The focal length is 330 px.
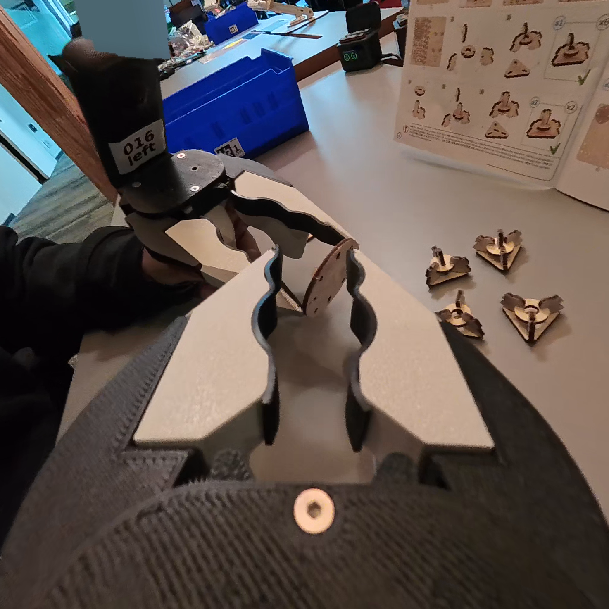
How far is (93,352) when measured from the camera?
35.1 cm

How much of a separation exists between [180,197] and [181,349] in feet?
0.545

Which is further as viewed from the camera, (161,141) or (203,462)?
(161,141)

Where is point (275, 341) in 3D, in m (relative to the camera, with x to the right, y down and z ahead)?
(-0.023, 0.028, 0.270)

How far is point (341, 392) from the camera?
0.221m

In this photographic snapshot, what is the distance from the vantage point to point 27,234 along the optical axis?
133.02 inches

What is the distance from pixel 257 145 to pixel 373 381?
1.716 feet

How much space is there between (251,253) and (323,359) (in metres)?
0.107

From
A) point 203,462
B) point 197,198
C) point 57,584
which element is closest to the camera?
point 57,584

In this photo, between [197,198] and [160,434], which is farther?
[197,198]

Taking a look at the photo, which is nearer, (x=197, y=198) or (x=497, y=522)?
(x=497, y=522)

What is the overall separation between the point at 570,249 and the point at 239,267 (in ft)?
0.733

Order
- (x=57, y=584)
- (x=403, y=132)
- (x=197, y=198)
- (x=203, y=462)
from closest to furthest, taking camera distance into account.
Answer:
1. (x=57, y=584)
2. (x=203, y=462)
3. (x=197, y=198)
4. (x=403, y=132)

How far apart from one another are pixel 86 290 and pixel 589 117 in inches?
17.46

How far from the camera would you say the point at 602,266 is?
0.205 meters

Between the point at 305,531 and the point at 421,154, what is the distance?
39.4 centimetres

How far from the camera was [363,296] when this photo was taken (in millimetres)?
102

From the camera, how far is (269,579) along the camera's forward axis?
4.6cm

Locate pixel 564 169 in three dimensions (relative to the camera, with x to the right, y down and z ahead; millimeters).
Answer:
(201, -106, 244)

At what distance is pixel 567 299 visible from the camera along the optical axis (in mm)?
201

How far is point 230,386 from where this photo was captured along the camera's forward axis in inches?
2.98

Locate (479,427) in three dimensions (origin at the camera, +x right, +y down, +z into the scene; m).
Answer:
(0.035, 0.024, 0.067)

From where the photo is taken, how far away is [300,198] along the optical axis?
0.220 meters
